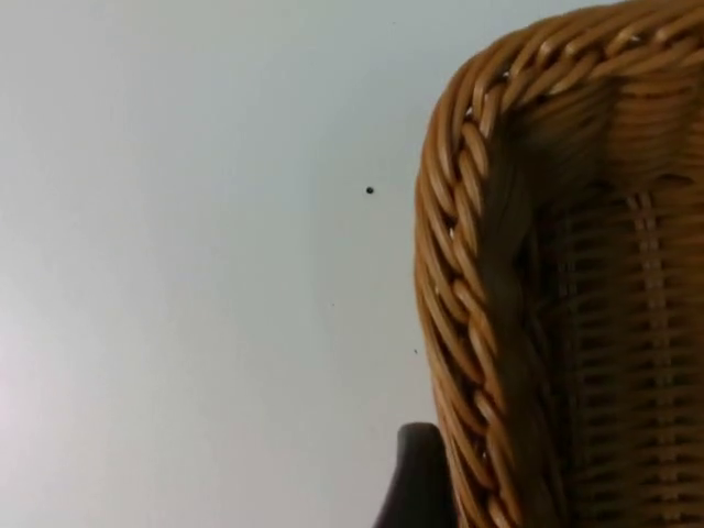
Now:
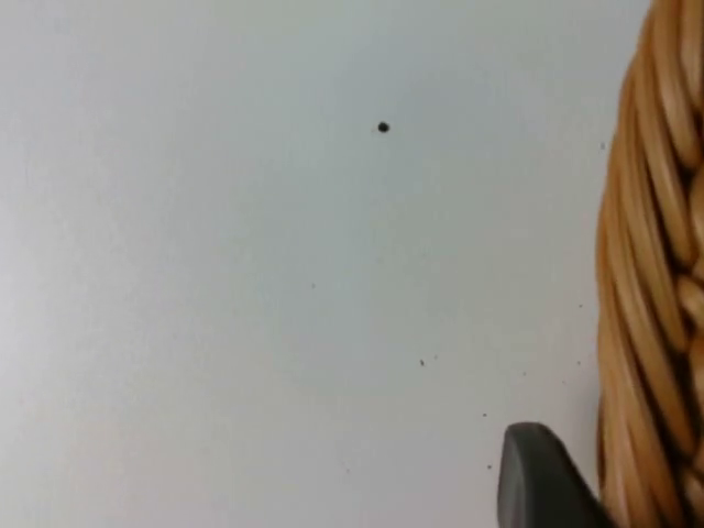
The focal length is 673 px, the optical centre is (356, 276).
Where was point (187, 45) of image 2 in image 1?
[234, 147]
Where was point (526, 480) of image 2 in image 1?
on the gripper
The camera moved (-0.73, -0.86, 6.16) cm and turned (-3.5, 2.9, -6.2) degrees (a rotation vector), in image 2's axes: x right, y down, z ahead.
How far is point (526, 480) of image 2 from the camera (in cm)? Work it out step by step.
Match in image 1: it moves with the camera, so can't triangulate
Depth ≈ 9.7 cm
